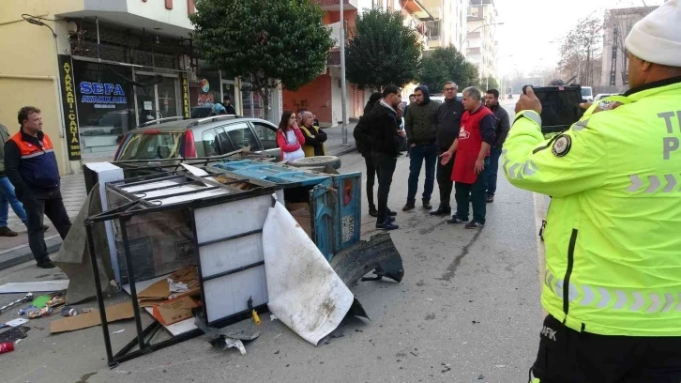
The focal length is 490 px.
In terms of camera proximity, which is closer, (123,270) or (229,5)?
(123,270)

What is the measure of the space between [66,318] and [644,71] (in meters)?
4.33

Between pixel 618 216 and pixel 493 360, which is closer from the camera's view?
pixel 618 216

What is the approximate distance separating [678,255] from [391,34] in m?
22.9

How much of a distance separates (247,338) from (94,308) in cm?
171

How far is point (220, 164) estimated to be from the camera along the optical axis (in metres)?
5.32

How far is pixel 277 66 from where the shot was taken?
13.3 metres

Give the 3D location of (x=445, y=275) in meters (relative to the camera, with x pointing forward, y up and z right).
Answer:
(4.86, -0.83, 1.04)

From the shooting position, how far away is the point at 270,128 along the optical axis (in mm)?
8500

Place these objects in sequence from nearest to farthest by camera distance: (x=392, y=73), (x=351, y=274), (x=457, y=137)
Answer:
(x=351, y=274) < (x=457, y=137) < (x=392, y=73)

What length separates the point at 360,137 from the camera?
7.14 meters

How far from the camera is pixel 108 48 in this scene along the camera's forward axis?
1281 cm

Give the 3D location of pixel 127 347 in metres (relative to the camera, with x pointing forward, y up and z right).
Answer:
(3.48, -1.11, -1.52)

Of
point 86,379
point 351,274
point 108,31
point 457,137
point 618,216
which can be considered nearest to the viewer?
point 618,216

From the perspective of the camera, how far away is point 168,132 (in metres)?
6.64

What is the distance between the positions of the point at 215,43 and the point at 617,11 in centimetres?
3297

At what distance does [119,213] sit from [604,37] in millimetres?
44907

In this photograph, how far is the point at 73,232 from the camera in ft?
14.1

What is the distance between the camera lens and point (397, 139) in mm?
6418

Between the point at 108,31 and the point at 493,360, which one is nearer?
the point at 493,360

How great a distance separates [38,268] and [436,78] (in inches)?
1314

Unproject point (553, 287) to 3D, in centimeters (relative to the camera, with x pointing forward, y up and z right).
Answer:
(162, -32, 71)

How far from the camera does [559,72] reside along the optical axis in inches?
2282
